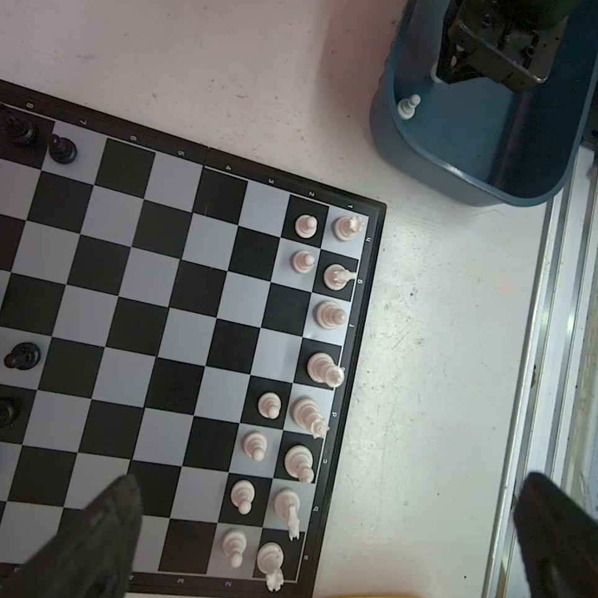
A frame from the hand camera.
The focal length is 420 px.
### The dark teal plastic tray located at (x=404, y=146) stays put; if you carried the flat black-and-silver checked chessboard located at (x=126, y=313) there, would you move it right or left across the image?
Right

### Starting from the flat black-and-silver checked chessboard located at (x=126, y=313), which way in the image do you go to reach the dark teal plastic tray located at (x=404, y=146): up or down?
Up

